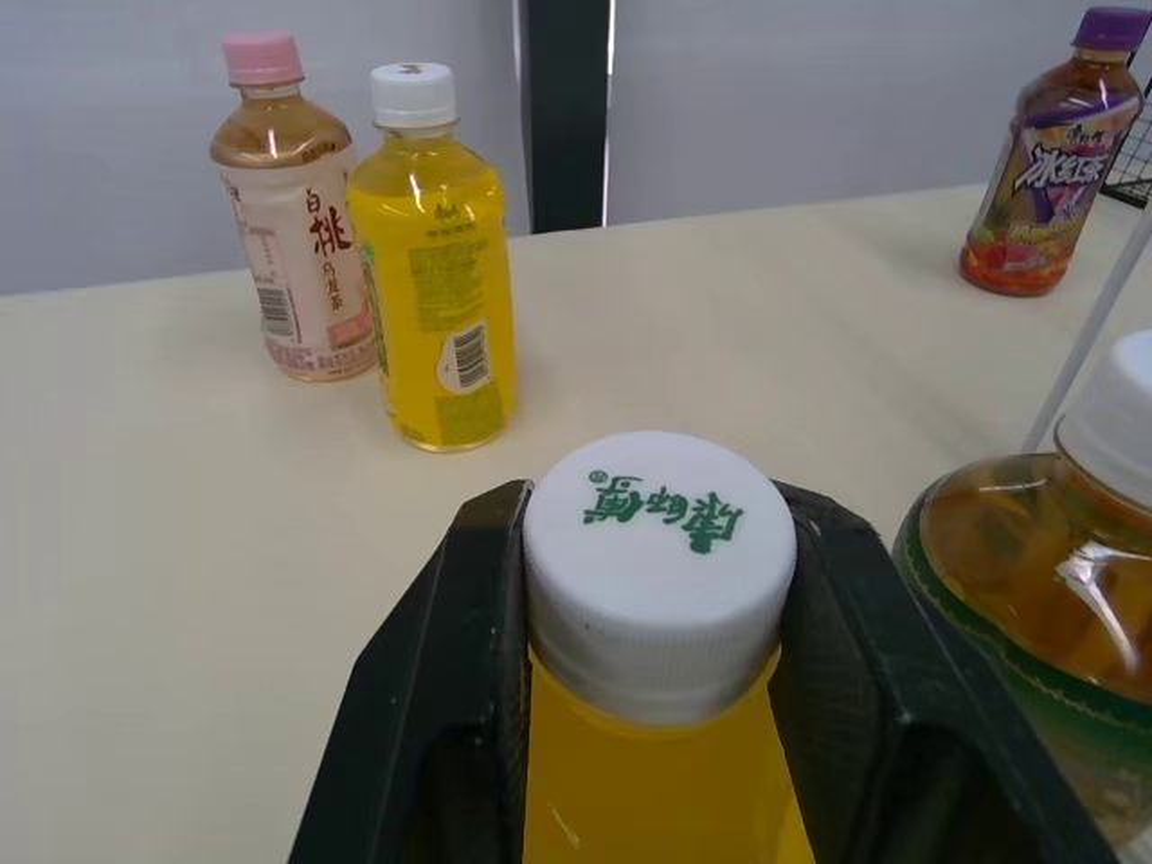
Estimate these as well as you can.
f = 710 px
If the camera can't move and both are equally far away, which of the white cap at (657, 535) or the yellow juice bottle at (425, 198) would need a more telephoto setting to fill the picture?
1) the yellow juice bottle
2) the white cap
Answer: 2
Which would a lidar pulse from the camera bounce back from sooner: the yellow juice bottle at (425, 198) or the white cap at (657, 535)?
1) the yellow juice bottle
2) the white cap
Answer: 2
Which wording, farther from or closer to, turns 'the white cap at (657, 535) is ___ the lens than the yellow juice bottle at (425, 198)' into a correct statement?
1) farther from
2) closer to
Answer: 2
Nudge the yellow juice bottle at (425, 198) a little leftward in the picture: are the white cap at (657, 535) and the yellow juice bottle at (425, 198) then closer together or further apart?
1) further apart
2) closer together
Answer: 1
When swapping the white cap at (657, 535) and the yellow juice bottle at (425, 198), which object travels toward the right of the frame: the yellow juice bottle at (425, 198) or the white cap at (657, 535)?
1) the yellow juice bottle
2) the white cap
Answer: 1
